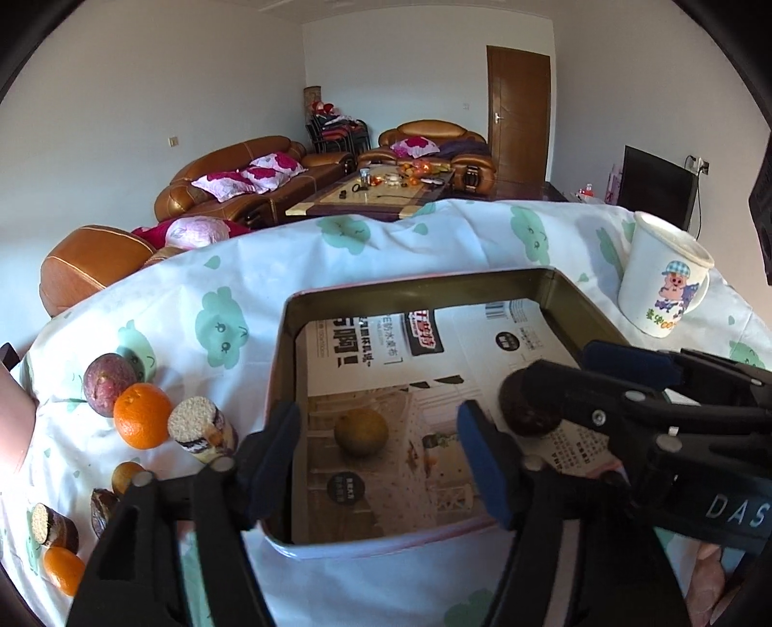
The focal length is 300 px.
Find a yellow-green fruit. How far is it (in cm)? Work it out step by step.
Pixel: (361, 433)
Opposite edges: (334, 437), (388, 428)
Apparent span = sqrt((388 - 334)^2 + (437 - 428)^2) = 55 px
Actual span ≈ 2.8 cm
Distance = focal length * actual span / apparent span = 300 * 2.8 / 55 = 15.3 cm
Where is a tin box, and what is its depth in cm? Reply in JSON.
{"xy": [415, 290], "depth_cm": 19.8}
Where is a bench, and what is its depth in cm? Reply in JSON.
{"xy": [434, 251], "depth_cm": 22.3}
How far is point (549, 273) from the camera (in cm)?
19.8
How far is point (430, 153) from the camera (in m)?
2.891
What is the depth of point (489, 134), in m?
3.225
